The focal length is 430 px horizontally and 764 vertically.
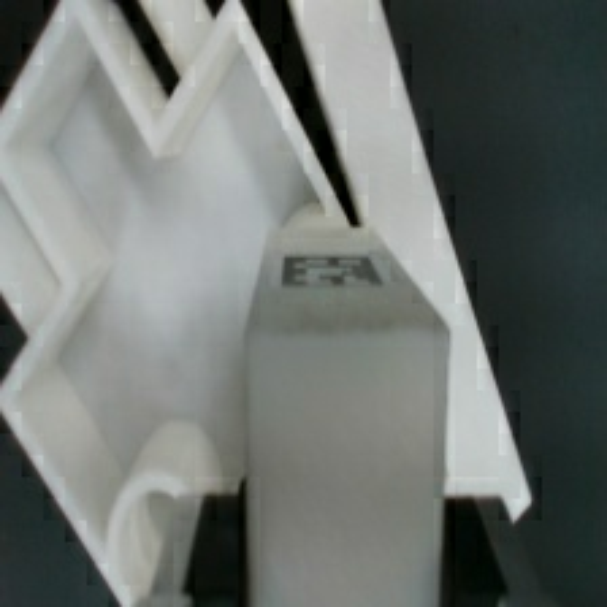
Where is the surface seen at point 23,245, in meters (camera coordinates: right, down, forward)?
(-0.091, -0.010, 0.137)

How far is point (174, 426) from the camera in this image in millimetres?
159

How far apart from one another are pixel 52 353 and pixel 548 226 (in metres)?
0.177

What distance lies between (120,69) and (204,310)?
2.13 inches

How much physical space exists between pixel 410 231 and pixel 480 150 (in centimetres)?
4.3

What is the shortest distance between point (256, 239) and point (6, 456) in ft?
0.345

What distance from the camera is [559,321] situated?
160 millimetres

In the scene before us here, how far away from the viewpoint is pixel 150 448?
152 mm

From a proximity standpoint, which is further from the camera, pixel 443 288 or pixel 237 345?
pixel 237 345

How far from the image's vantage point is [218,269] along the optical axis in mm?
155

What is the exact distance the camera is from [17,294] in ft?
0.442

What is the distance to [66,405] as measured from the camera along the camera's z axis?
153 millimetres

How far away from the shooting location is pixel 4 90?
146 millimetres

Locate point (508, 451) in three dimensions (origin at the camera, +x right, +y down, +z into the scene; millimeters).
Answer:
(64, 27, 137)

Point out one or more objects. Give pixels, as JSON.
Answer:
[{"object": "black-and-white marker tag", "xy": [331, 272]}, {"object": "white square plastic post", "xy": [340, 407]}]

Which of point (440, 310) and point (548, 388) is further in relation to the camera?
point (548, 388)

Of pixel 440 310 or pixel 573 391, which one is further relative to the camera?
pixel 573 391

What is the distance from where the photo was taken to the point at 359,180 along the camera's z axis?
12.7 centimetres
